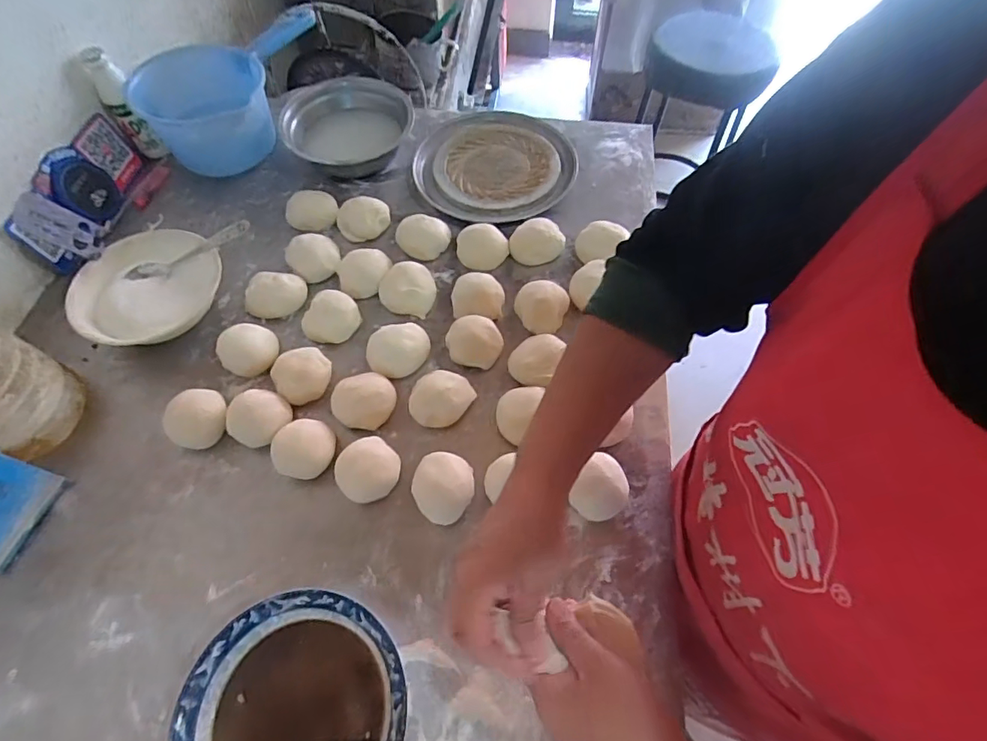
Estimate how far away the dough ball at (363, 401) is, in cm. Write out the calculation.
Opposite edges: (330, 400), (396, 400)
True span ~ 7.4 cm
Span in pixels = 396 - 330 = 66 px
Focal length ~ 500 px
Depth = focal length * true span / span in pixels = 500 * 7.4 / 66 = 56.1 cm
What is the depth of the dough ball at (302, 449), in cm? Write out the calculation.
Opposite edges: (270, 448), (336, 448)
True span ~ 6.8 cm
Span in pixels = 336 - 270 = 66 px
Depth = focal length * true span / span in pixels = 500 * 6.8 / 66 = 51.5 cm
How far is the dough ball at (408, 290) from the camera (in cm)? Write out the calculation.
Opposite edges: (378, 290), (437, 290)
True span ~ 7.4 cm
Span in pixels = 437 - 378 = 59 px
Depth = focal length * true span / span in pixels = 500 * 7.4 / 59 = 62.7 cm
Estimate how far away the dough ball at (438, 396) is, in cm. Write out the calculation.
Opposite edges: (408, 399), (475, 399)
True span ~ 7.5 cm
Span in pixels = 475 - 408 = 67 px
Depth = focal length * true span / span in pixels = 500 * 7.5 / 67 = 56.0 cm
